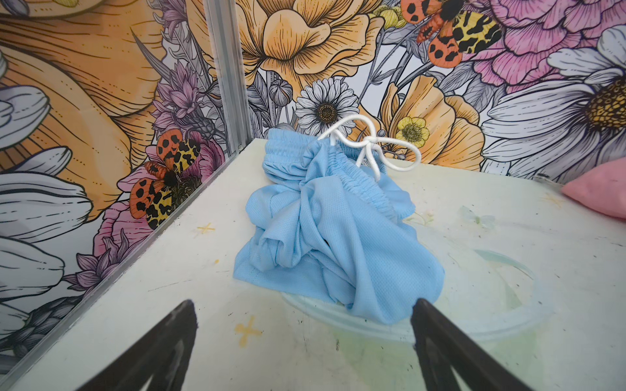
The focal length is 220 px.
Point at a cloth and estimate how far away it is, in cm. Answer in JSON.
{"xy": [325, 230], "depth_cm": 19.8}
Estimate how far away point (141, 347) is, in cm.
6.7
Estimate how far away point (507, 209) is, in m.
0.323
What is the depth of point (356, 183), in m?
0.235
